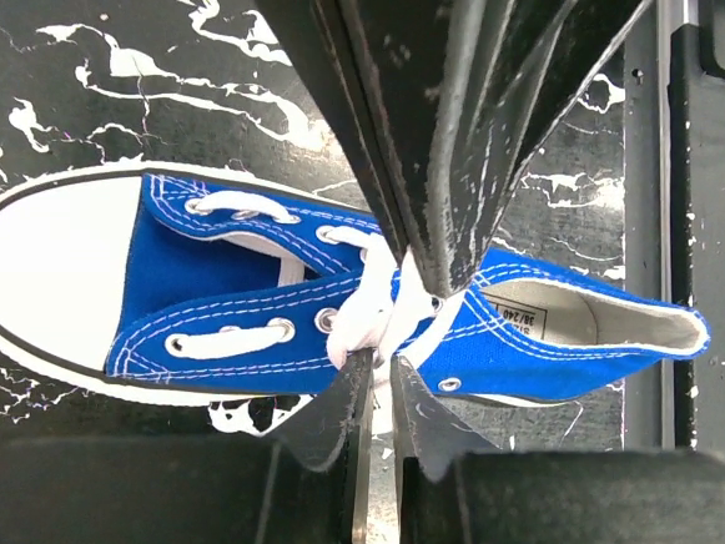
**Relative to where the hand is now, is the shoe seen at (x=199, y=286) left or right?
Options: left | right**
left

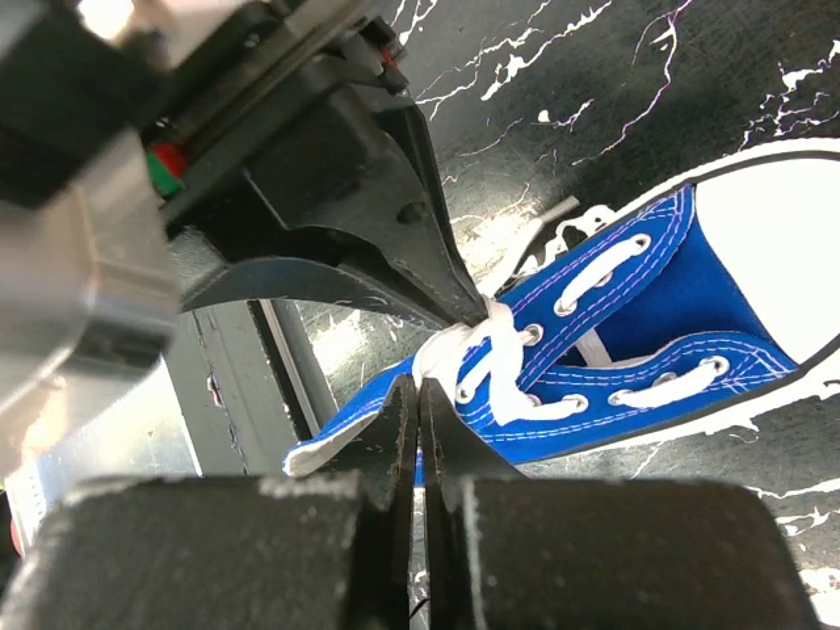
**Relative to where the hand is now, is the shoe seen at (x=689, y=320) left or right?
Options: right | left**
right

